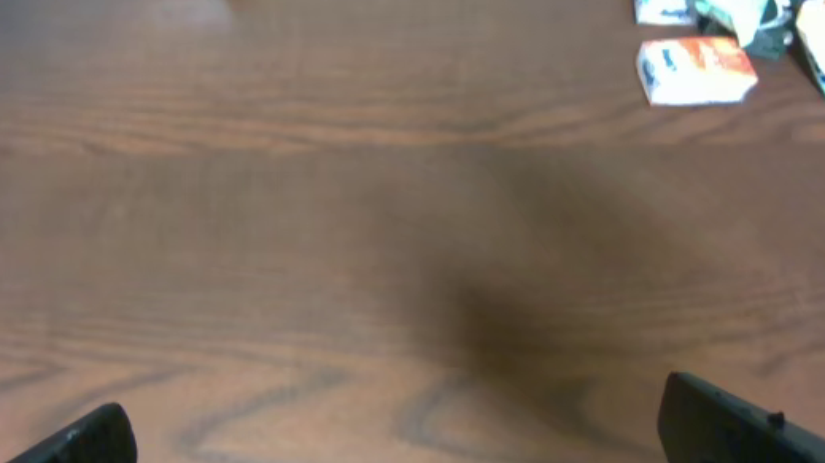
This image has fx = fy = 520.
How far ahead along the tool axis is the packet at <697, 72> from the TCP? Around 34 cm forward.
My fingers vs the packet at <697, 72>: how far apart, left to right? That's 24 cm right.
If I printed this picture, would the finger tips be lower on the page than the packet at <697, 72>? Yes.
